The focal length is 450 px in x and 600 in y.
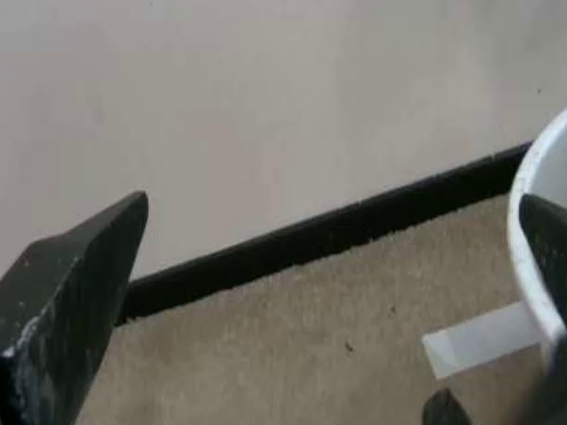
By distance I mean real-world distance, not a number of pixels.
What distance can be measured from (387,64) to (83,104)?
38.9 centimetres

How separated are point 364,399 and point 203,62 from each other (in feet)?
1.187

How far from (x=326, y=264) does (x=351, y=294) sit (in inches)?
2.42

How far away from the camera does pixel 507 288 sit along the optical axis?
0.560 metres

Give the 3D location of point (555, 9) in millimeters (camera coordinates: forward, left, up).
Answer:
(583, -360, 202)

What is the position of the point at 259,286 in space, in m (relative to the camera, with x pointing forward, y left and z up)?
(0.675, 0.035, -0.083)

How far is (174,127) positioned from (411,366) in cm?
37.2

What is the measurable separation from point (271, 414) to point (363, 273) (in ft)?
0.650

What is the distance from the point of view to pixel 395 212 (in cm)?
66.0

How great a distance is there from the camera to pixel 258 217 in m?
0.660

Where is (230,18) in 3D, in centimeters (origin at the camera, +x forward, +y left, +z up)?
(54.5, 6.3, 17.6)

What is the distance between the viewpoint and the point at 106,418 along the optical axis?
1.978 ft

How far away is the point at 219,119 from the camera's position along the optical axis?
1.959 ft

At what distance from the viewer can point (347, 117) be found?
61.3cm

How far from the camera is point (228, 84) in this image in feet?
1.901

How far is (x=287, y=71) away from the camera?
1.903 ft

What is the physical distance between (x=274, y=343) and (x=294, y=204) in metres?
0.151

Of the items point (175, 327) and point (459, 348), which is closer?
point (459, 348)

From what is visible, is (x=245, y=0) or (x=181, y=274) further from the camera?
(x=181, y=274)

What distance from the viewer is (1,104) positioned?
1.833 ft
